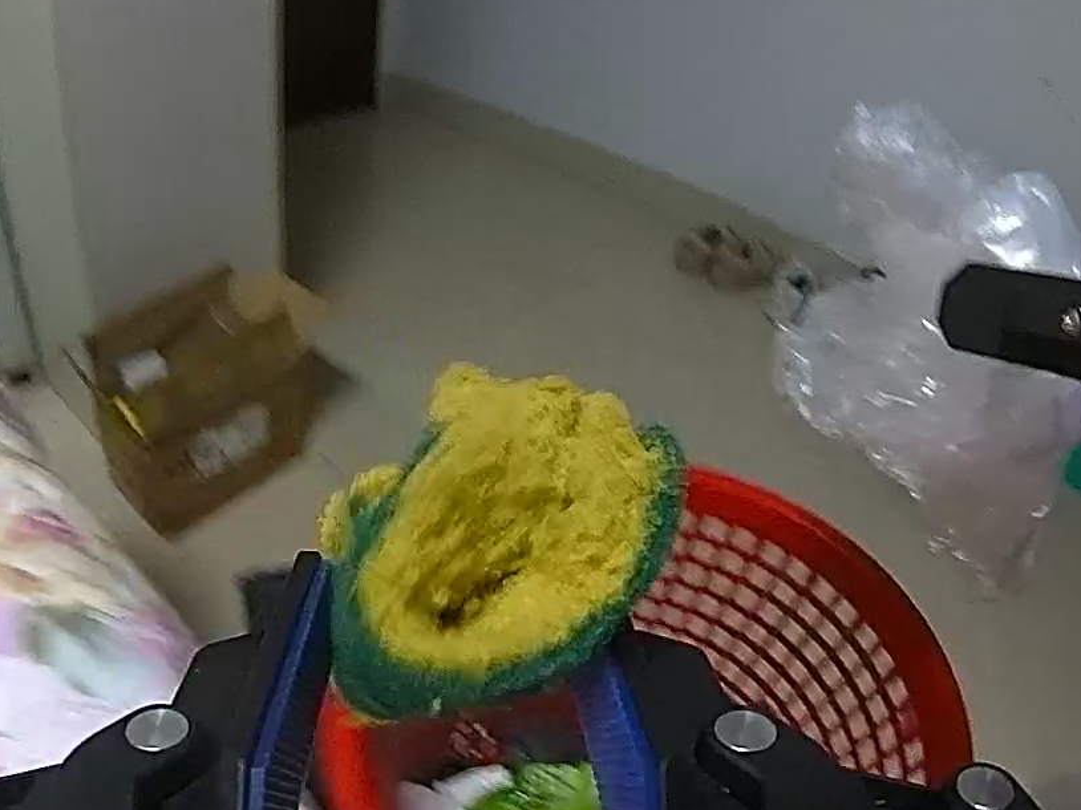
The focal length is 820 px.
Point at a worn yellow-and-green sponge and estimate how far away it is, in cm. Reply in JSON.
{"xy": [509, 545], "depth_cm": 9.2}
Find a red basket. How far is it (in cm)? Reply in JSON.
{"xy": [816, 574], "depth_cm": 27.7}
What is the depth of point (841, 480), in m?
1.240
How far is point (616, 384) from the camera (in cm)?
139.4
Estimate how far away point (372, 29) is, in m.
2.244
